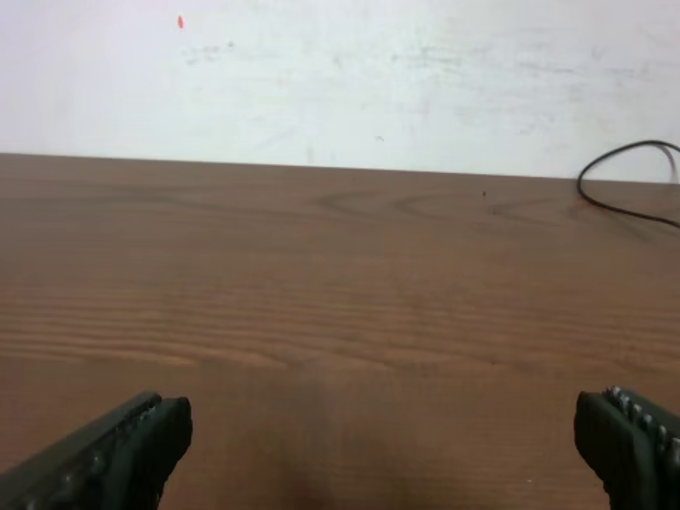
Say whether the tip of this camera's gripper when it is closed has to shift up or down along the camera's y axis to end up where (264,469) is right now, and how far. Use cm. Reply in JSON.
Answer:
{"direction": "down", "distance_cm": 8.6}

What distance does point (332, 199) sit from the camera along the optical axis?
21.07 inches

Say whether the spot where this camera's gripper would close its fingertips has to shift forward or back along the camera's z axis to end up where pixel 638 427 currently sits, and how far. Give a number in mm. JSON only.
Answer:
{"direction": "back", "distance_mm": 21}

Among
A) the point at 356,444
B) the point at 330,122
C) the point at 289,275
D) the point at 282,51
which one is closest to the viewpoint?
the point at 356,444

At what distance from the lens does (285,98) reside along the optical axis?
569 millimetres

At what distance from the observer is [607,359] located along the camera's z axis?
12.82 inches

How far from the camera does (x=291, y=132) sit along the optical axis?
0.59 meters

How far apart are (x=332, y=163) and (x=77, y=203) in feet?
0.95

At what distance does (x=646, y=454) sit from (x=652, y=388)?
0.29m

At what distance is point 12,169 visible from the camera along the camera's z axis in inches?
23.19

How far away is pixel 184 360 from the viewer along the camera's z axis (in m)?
0.33

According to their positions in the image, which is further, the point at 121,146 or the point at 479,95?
the point at 121,146

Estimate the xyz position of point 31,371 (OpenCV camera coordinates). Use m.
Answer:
(-0.201, 0.077, 0.323)

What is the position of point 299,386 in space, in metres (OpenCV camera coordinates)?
(-0.026, 0.087, 0.310)

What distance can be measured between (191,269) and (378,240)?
0.18 metres

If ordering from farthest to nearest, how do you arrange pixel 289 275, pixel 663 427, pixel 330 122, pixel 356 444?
pixel 330 122
pixel 289 275
pixel 356 444
pixel 663 427

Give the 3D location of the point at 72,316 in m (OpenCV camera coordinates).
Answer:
(-0.200, 0.047, 0.369)

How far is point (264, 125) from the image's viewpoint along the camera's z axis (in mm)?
588

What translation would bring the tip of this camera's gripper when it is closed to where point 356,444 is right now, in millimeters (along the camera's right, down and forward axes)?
(1, 78, 178)

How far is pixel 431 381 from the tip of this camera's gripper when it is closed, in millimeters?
229

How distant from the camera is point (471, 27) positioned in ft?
1.68

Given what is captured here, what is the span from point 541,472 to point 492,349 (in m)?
0.10

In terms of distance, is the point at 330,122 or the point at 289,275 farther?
the point at 330,122

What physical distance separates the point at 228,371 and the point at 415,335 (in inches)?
5.41

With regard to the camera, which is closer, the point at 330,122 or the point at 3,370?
the point at 3,370

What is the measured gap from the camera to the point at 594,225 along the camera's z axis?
0.49 m

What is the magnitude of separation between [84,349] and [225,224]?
0.19m
